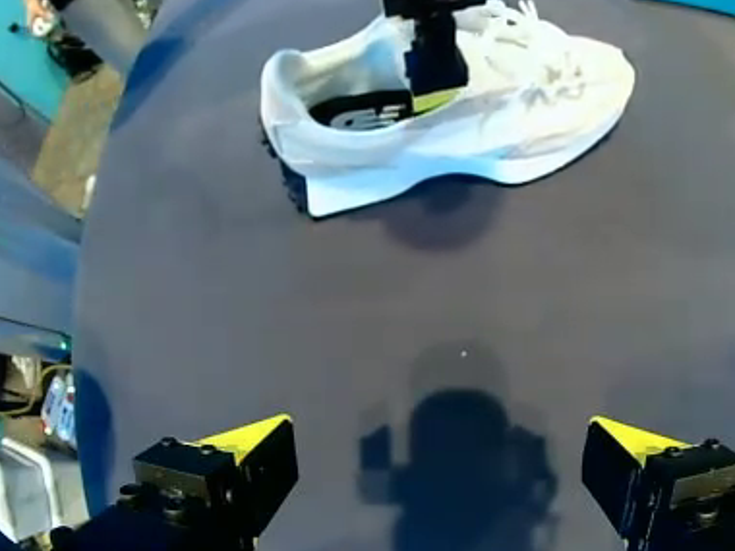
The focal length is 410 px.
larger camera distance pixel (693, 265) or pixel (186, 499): pixel (693, 265)
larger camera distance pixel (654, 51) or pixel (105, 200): pixel (105, 200)
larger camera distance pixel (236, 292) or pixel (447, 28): pixel (236, 292)
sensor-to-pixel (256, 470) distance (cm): 8.9
